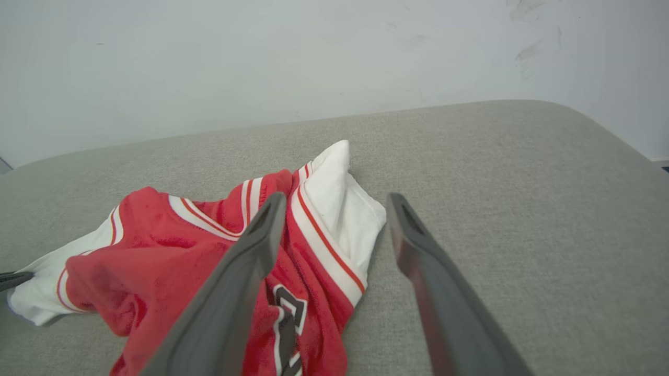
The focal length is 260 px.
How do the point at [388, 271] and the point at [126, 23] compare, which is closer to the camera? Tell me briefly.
The point at [388, 271], I think.
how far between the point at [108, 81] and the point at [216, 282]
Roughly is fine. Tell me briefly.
My estimate is 726 millimeters.
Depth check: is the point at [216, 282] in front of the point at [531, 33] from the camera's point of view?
Yes.
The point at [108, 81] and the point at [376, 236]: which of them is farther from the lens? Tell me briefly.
It would be the point at [108, 81].
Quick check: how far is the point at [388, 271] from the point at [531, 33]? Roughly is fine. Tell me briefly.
~545 millimeters
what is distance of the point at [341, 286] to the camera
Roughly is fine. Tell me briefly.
169 millimeters or so.
